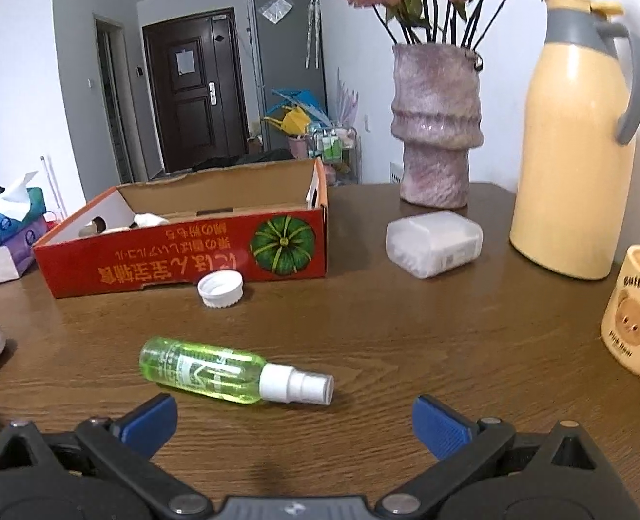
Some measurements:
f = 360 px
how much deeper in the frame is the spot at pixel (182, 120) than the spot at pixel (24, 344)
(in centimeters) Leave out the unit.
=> 405.4
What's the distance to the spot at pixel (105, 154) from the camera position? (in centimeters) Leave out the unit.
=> 285.8
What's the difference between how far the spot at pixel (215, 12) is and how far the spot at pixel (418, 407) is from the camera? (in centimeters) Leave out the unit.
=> 363.1
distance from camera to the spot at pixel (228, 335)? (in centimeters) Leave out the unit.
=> 28.2
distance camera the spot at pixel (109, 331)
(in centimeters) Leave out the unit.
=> 29.4
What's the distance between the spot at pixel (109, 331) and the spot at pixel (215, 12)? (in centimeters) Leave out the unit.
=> 491.8
